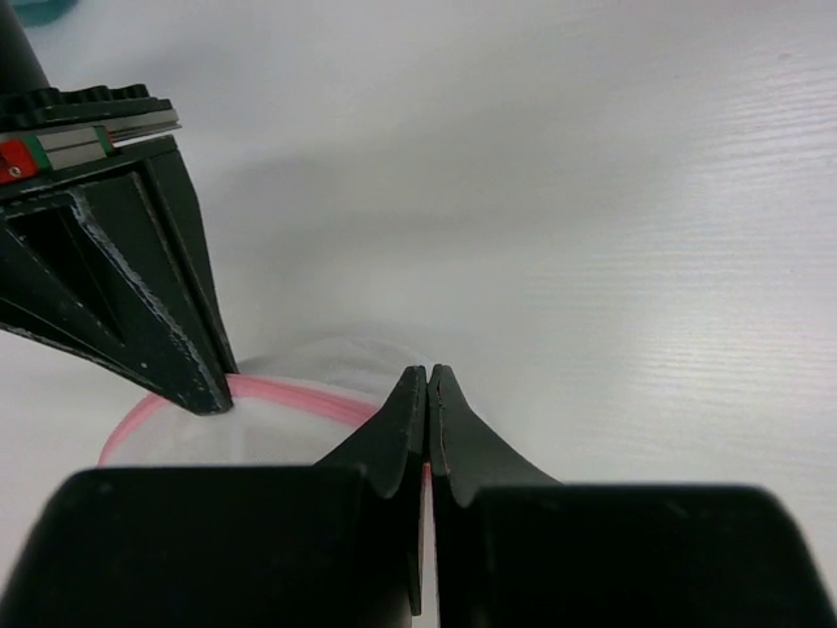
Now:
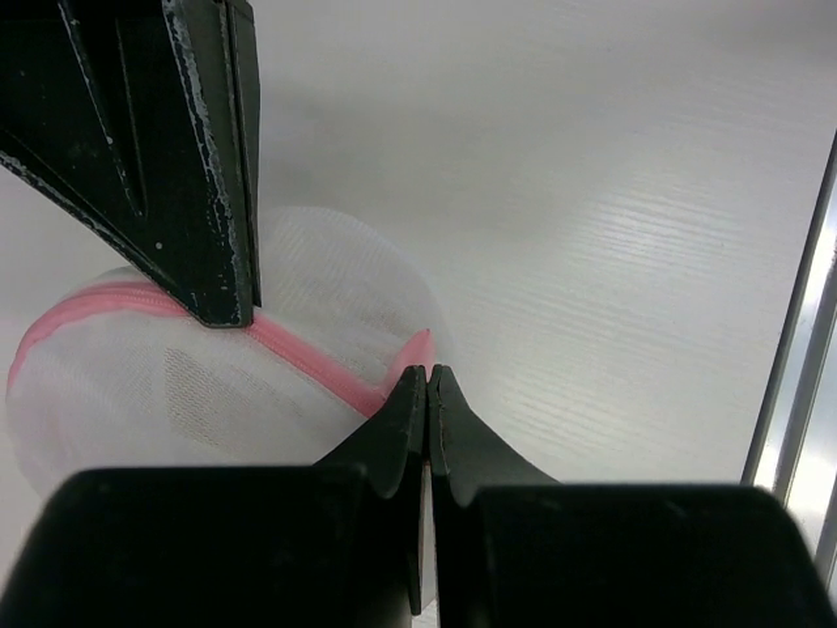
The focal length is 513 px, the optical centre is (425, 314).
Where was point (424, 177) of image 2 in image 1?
[466, 207]
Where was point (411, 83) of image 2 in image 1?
[426, 120]
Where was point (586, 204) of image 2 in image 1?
[643, 176]
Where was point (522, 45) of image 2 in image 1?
[523, 38]
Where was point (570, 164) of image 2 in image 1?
[612, 139]
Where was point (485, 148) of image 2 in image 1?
[518, 156]
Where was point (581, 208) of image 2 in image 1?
[638, 182]
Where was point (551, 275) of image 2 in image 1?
[627, 263]
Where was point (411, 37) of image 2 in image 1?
[413, 77]
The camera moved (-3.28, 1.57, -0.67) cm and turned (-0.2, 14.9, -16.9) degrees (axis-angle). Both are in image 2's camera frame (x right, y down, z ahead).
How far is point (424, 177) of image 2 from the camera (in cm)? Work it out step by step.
Same point in image 1: (466, 207)
Lens distortion: small
Corrected for the turn = (466, 207) rotated by (0.2, -14.9, 16.9) degrees = (364, 202)
Shift in x = 364 - 424 = -60 px
Pixels from centre = 364 - 425 = -61 px
Depth = (focal length · move right - pixels from centre · move ahead) / shift = (513 · (-3.28) - (-61) · (-0.67)) / (-60) = (-1682.64 - 40.87) / (-60) = -1723.51 / (-60) = 28.7 cm
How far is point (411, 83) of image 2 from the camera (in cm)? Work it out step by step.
Same point in image 1: (426, 120)
Lens distortion: small
Corrected for the turn = (426, 120) rotated by (0.2, -14.9, 16.9) degrees = (351, 103)
Shift in x = 351 - 411 = -60 px
Pixels from centre = 351 - 425 = -74 px
Depth = (focal length · move right - pixels from centre · move ahead) / shift = (513 · (-3.28) - (-74) · (-0.67)) / (-60) = (-1682.64 - 49.58) / (-60) = -1732.22 / (-60) = 28.9 cm
